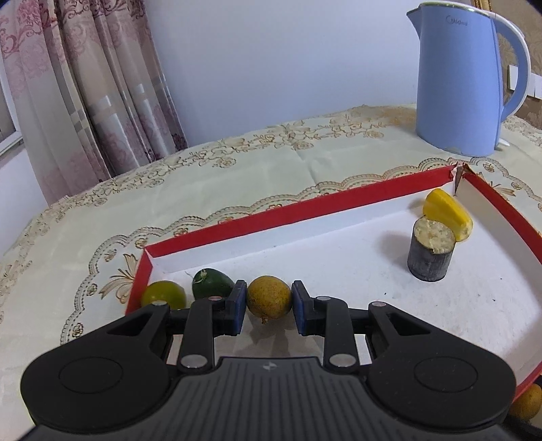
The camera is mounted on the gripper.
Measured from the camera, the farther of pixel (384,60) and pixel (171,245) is pixel (384,60).
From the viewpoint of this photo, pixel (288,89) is 96.0 centimeters away.
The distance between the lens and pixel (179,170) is 39.3 centimeters.
